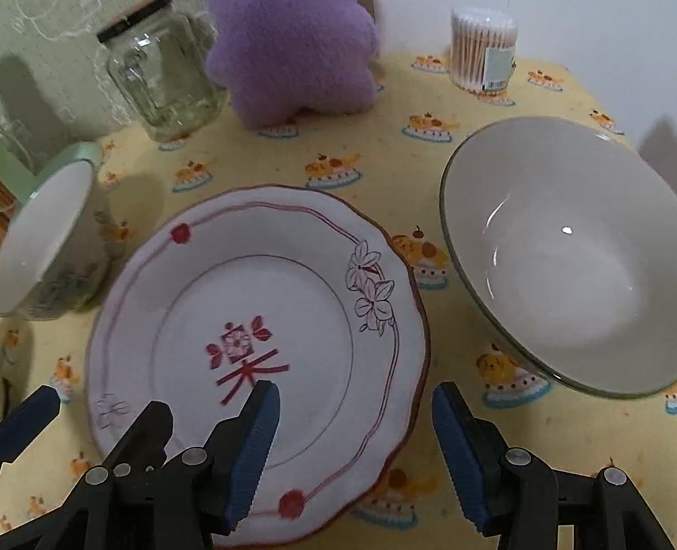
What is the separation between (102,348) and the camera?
15.8 cm

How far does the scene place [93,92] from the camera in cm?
30.3

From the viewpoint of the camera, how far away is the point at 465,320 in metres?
0.16

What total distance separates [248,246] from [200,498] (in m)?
0.14

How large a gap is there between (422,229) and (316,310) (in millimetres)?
77

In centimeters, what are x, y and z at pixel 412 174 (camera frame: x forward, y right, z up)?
(21.6, 4.8, 6.6)

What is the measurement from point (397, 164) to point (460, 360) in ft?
0.44

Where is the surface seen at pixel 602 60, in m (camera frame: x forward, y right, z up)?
(0.272, 0.321, 0.279)

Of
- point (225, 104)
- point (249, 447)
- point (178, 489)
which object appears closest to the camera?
point (178, 489)

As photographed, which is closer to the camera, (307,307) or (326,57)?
(307,307)

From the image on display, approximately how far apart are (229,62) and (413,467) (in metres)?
0.29

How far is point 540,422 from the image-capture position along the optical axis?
0.13 meters

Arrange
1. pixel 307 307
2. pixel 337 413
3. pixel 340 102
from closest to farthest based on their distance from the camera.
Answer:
pixel 337 413
pixel 307 307
pixel 340 102

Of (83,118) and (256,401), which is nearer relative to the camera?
(256,401)

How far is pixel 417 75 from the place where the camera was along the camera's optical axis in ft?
0.92

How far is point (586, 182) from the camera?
132mm

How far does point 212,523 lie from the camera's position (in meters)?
0.06

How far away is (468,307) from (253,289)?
11.4cm

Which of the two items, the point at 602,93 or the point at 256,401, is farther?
the point at 602,93

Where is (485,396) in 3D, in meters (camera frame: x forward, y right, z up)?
(0.144, 0.068, -0.056)

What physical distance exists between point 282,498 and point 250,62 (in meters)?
0.27

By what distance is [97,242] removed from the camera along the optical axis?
182mm

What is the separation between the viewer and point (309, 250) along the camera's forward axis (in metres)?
0.18
